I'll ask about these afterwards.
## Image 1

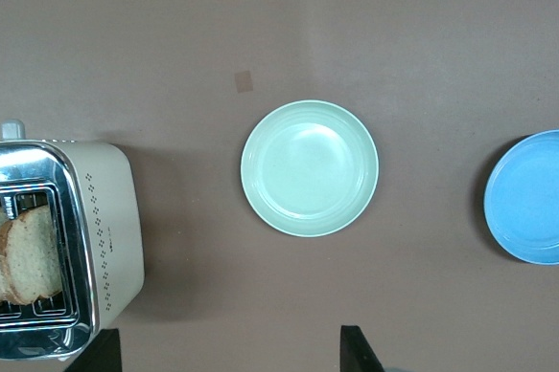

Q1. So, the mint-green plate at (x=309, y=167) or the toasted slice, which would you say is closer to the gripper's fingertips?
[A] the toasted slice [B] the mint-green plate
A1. A

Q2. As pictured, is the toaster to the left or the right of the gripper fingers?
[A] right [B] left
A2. B

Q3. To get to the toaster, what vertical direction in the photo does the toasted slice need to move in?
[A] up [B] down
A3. A

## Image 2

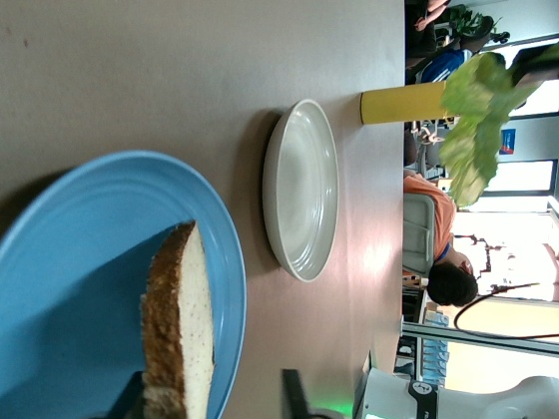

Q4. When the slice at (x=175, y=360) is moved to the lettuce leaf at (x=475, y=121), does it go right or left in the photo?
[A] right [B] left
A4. A

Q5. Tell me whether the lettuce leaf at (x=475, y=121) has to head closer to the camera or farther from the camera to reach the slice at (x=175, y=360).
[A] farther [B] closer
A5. B

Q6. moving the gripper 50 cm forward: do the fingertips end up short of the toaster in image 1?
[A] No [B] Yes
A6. A

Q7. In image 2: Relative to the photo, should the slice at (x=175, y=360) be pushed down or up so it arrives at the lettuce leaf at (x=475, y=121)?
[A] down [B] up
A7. B

